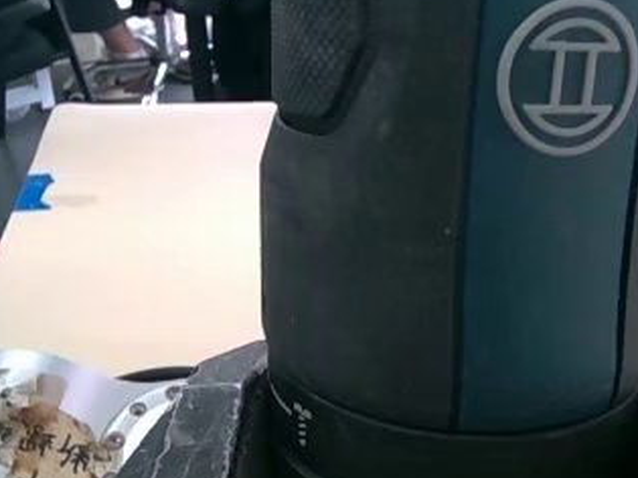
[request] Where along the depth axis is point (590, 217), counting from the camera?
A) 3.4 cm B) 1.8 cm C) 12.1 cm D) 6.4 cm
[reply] D
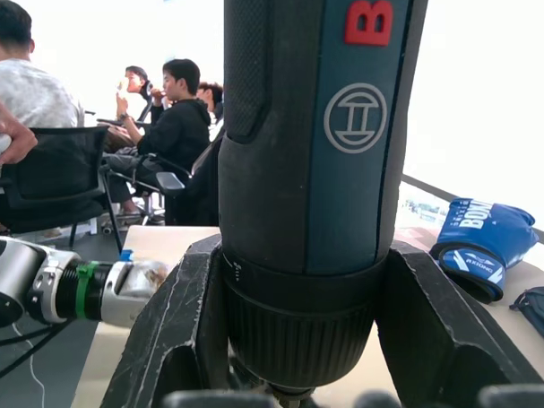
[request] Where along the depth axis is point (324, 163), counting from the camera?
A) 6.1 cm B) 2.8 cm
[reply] A
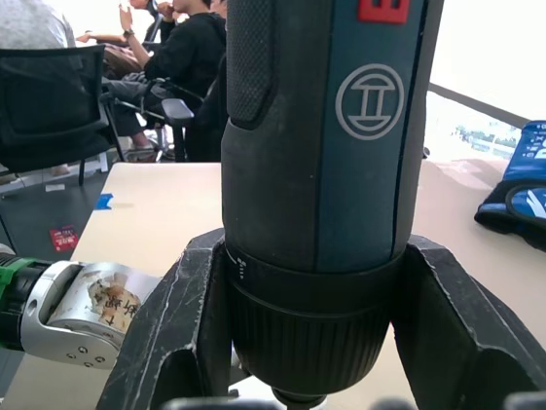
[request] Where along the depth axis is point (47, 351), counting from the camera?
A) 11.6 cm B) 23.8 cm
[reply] B
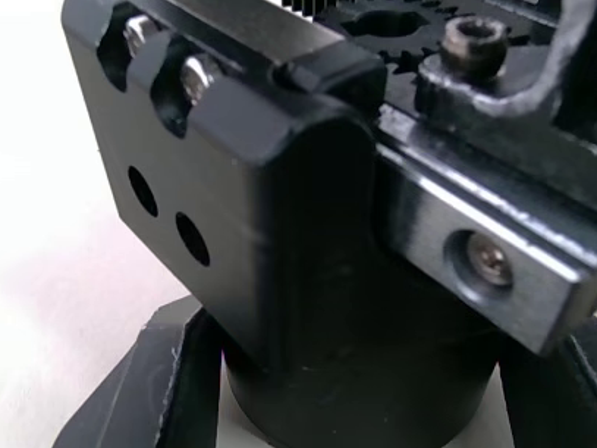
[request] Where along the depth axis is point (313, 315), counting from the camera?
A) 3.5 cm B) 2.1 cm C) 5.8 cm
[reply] C
